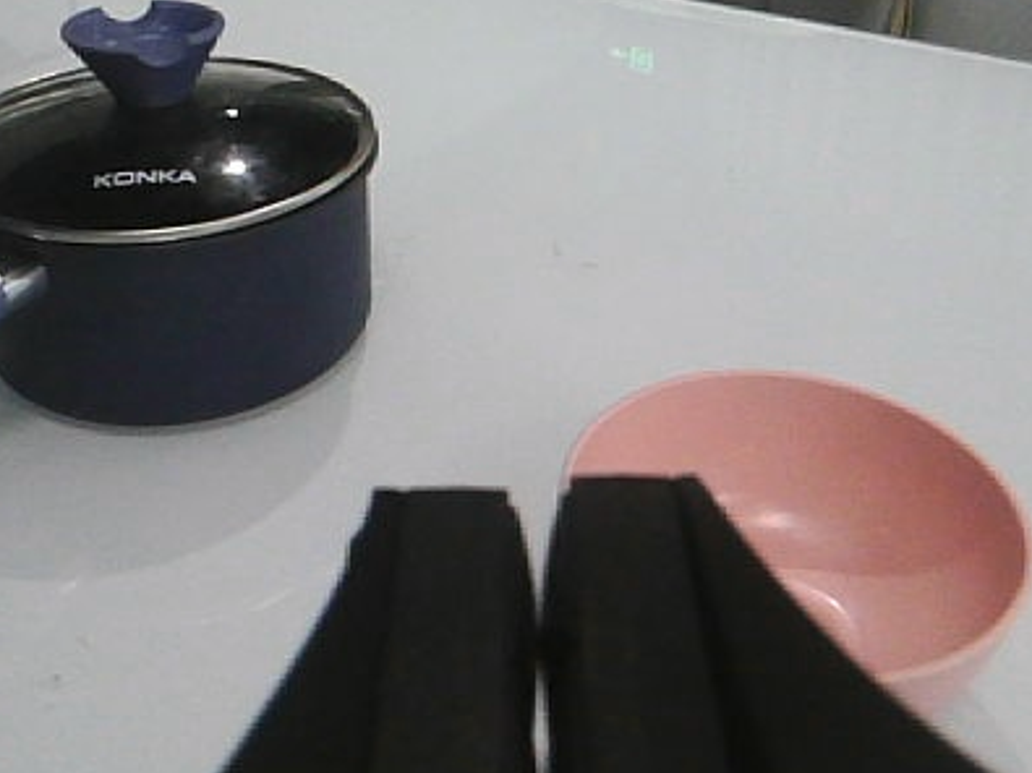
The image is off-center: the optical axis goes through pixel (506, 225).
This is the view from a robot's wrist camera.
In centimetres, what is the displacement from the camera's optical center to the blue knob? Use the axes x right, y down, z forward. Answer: (-13.6, -6.3, 48.4)
